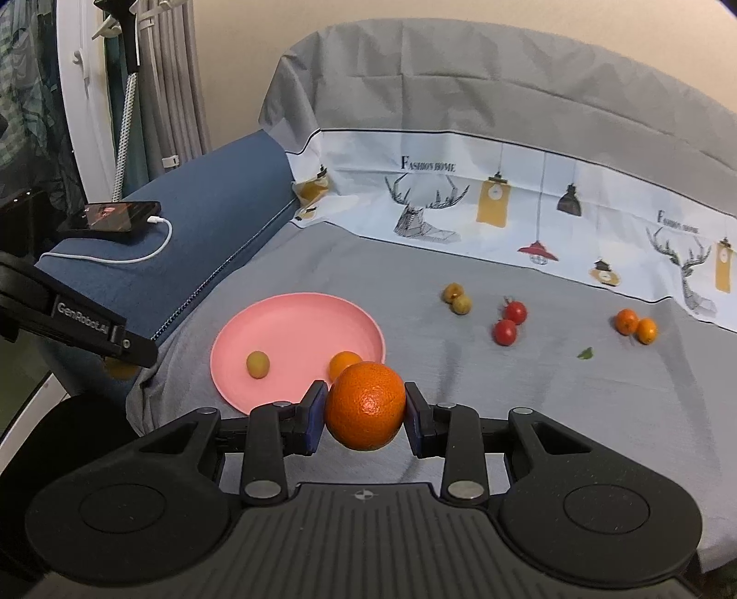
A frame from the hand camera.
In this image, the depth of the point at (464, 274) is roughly 536 millimeters.
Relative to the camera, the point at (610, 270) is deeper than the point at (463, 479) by 473 millimeters.
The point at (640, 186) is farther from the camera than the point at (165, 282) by 159 millimeters.
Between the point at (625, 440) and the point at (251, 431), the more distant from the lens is the point at (625, 440).
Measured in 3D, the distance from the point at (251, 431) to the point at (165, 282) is 380 millimeters.
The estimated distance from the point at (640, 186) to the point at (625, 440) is 576 millimeters.
